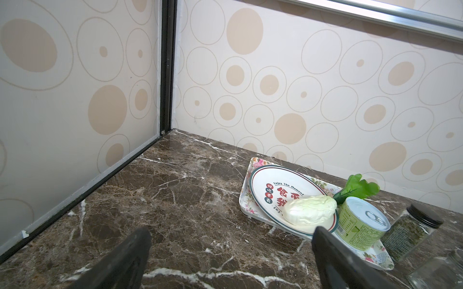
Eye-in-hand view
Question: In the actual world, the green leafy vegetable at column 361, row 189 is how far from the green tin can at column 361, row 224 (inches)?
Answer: 3.3 inches

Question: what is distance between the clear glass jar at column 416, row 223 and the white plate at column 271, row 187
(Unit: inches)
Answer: 10.1 inches

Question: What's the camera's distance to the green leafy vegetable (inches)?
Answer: 13.7 inches

